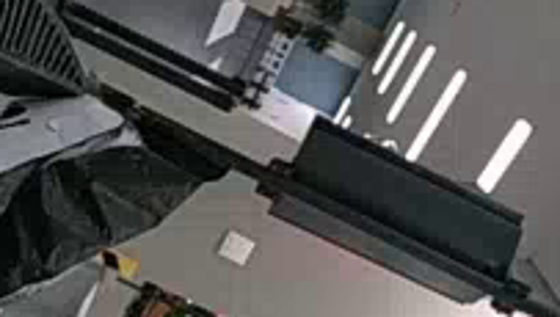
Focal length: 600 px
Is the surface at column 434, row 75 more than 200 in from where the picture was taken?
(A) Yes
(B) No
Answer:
A
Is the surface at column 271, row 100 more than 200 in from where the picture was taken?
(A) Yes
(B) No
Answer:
A
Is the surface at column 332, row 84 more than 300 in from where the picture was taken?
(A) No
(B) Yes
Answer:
B
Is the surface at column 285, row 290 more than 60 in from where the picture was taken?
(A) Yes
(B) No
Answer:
A
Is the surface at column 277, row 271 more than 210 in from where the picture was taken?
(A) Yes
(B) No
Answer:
B
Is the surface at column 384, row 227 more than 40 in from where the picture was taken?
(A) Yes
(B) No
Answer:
A
